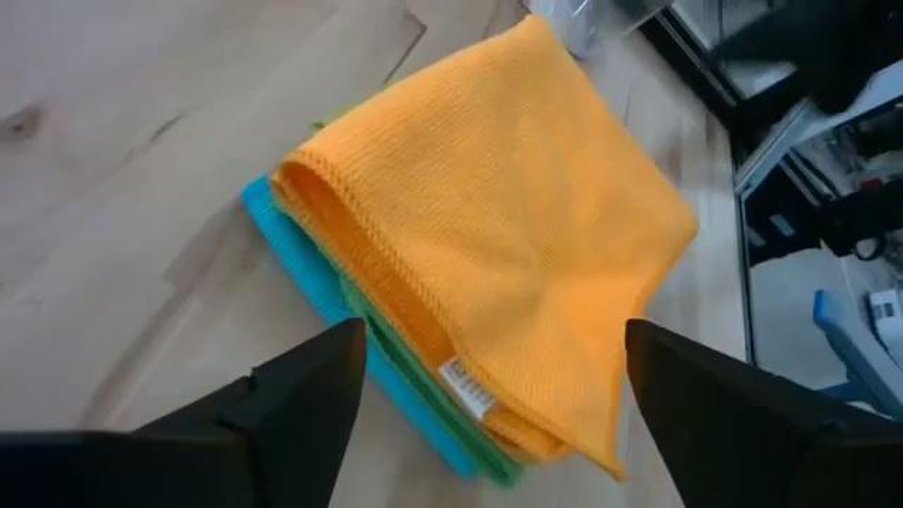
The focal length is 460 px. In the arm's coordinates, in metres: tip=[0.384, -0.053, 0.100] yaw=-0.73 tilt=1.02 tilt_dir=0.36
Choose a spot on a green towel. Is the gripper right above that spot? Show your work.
Green towel: at (502, 470)
Spot straight below the gripper: (335, 403)
Offset right in the image ≈ 0.060 m
Offset up in the image ≈ -0.022 m
Image right, in the arm's axes = (cos(yaw), sin(yaw)) = (cos(-0.73), sin(-0.73)) = (0.745, -0.667)
Image up, in the arm's axes = (-sin(yaw), cos(yaw)) = (0.667, 0.745)
Move = offset right * image right + offset up * image up = 0.060 * (0.745, -0.667) + (-0.022) * (0.667, 0.745) = (0.030, -0.056) m
Goal = tip + move = (0.384, -0.053) + (0.030, -0.056) = (0.414, -0.109) m
Distance to move = sqrt(0.030^2 + (-0.056)^2) = 0.064 m
Lined up (within 0.02 m)? 0.064 >= 0.02, so no
